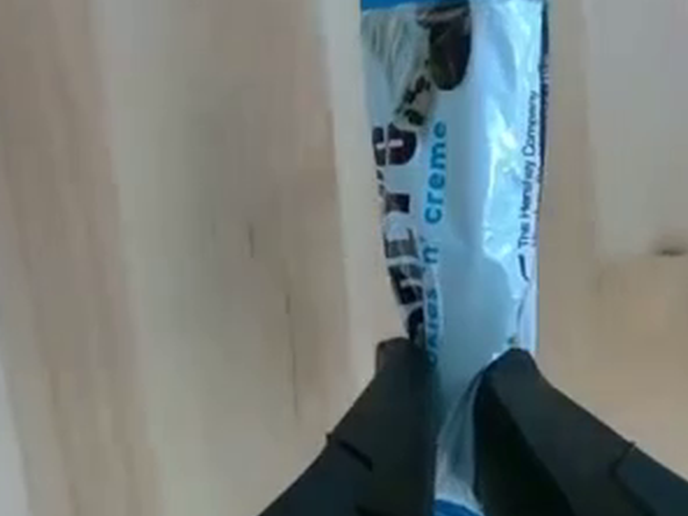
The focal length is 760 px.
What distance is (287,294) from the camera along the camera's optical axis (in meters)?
0.143

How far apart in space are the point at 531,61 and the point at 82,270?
97mm

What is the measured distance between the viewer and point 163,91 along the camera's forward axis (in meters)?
0.142

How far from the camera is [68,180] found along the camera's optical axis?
0.149 meters

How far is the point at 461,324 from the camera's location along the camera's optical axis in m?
0.099

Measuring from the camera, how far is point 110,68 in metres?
0.144

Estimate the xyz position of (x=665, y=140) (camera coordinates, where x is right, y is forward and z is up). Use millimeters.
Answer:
(55, 126, 20)

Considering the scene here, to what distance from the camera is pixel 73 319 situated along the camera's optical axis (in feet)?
0.501

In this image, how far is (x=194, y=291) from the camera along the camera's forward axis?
147 mm

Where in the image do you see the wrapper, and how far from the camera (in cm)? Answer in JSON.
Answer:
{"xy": [456, 373], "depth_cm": 9.8}

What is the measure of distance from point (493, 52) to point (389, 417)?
0.047 m

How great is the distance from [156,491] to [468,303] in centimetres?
8.7

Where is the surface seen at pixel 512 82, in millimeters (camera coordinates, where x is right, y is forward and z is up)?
(22, 95, 22)

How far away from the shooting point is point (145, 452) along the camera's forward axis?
0.154 metres

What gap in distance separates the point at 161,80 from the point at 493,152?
0.238ft

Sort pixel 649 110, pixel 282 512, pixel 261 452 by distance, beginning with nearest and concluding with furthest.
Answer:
pixel 282 512 → pixel 649 110 → pixel 261 452

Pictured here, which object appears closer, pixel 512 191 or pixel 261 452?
pixel 512 191

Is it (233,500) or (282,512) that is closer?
(282,512)
